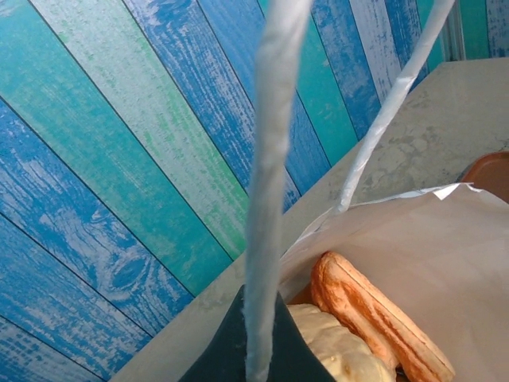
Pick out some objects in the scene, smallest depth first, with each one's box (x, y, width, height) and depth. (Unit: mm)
- pale bread bun: [288, 304, 106, 78]; 159 mm
- brown pastry stick: [311, 252, 143, 130]; 190 mm
- brown bowl: [460, 151, 49, 52]; 447 mm

